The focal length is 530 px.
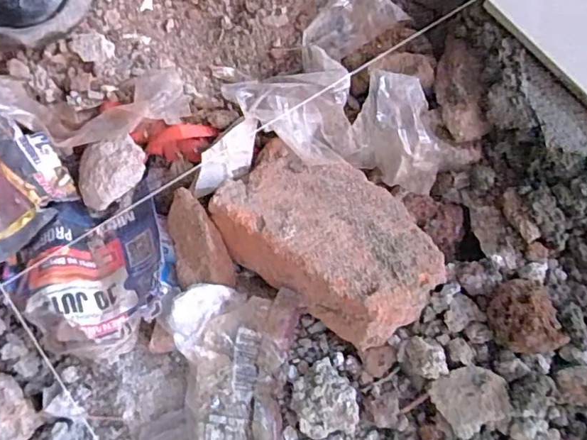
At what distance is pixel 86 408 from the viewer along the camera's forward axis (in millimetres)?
298

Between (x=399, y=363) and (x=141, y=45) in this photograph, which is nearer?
(x=399, y=363)

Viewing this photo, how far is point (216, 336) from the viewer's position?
0.973 feet

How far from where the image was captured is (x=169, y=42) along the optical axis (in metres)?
0.374

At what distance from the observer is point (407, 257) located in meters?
0.291

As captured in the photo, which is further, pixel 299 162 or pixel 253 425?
pixel 299 162

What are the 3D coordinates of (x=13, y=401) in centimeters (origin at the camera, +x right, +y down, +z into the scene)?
(-16.3, 10.6, 30.6)

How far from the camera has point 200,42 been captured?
1.251 feet

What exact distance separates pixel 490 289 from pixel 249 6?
257mm

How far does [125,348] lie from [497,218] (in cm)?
22.7

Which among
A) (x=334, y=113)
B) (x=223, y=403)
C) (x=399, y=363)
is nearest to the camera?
(x=223, y=403)

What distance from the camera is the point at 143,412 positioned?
0.289 m

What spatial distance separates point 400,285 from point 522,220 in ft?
0.274

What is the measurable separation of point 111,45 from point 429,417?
12.11 inches

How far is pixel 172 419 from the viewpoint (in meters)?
0.284

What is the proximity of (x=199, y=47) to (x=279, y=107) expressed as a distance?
97 millimetres

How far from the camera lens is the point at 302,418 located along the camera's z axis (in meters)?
0.289

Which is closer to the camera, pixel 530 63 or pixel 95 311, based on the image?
pixel 95 311

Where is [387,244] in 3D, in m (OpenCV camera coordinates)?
(0.052, 0.014, 0.294)

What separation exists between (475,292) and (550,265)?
0.146 ft

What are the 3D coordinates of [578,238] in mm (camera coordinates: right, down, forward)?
(161, 11, 305)

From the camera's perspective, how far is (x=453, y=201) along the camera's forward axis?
338 mm

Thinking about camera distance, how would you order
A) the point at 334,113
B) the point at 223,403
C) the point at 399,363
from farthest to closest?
the point at 334,113, the point at 399,363, the point at 223,403
